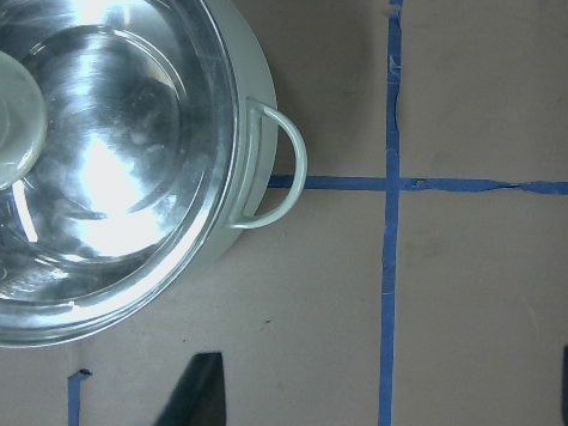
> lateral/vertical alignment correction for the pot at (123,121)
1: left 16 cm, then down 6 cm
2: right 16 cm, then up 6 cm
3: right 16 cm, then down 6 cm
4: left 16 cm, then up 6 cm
4
